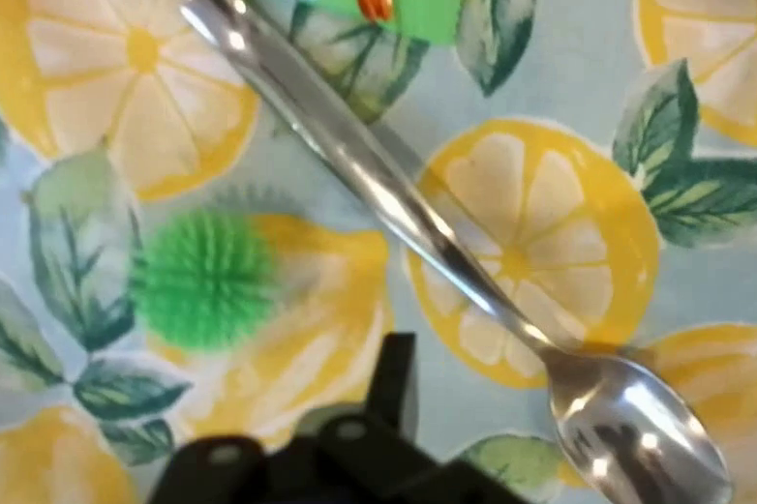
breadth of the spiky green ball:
0.042 m.
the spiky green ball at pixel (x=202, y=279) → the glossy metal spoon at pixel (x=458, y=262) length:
0.076 m.
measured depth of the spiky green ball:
0.210 m.
